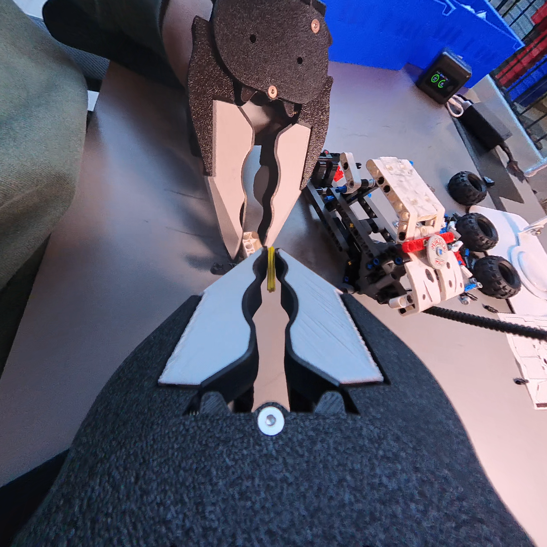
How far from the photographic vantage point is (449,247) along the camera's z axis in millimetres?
298

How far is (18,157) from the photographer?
0.390ft

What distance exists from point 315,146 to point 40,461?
24.3 cm

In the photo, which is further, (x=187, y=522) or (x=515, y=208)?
(x=515, y=208)

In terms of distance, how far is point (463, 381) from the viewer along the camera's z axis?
0.229 metres

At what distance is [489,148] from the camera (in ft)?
1.593

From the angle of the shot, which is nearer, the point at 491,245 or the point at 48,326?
the point at 48,326

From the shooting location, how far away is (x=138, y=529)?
38mm

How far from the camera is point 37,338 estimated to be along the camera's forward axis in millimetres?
132

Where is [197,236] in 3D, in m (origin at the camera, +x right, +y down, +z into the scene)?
(-0.063, -0.031, 0.189)

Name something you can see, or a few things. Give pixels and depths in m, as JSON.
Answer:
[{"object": "table", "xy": [124, 236], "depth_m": 0.169}, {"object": "axle", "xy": [270, 267], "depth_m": 0.133}, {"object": "toy truck", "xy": [399, 230], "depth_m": 0.160}]

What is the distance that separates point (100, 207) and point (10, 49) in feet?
0.342

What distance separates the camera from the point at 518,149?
2.740m

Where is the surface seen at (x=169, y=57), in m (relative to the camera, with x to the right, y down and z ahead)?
(-0.081, -0.168, 0.178)

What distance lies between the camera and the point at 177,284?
17.0 cm

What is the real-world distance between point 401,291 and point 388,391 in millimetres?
127

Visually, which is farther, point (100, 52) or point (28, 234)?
point (100, 52)

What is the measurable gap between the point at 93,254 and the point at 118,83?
0.179 meters
